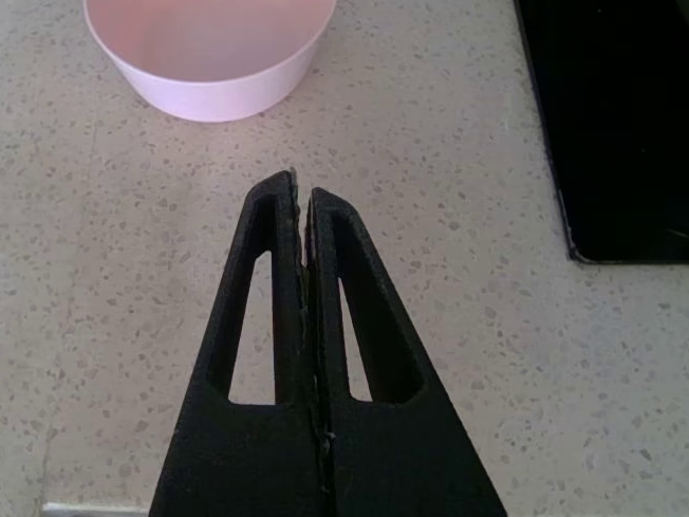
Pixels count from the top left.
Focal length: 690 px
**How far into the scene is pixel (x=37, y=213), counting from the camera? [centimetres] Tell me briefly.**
In camera coordinates, pixel (x=37, y=213) has a depth of 30.1 centimetres.

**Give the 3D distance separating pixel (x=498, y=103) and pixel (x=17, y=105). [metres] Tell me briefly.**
Measured point to point, pixel (x=498, y=103) and pixel (x=17, y=105) are 0.242 metres apart.

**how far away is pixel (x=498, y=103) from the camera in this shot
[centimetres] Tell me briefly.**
From the lens, pixel (x=498, y=103) is about 35.3 centimetres away.

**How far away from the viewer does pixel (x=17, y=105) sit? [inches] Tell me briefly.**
Pixel (x=17, y=105) sits 12.8 inches from the camera.

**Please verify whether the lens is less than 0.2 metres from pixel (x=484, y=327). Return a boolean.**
False

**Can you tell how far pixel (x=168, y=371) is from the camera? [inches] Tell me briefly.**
Relative to the camera, pixel (x=168, y=371) sits at a depth of 10.8 inches.

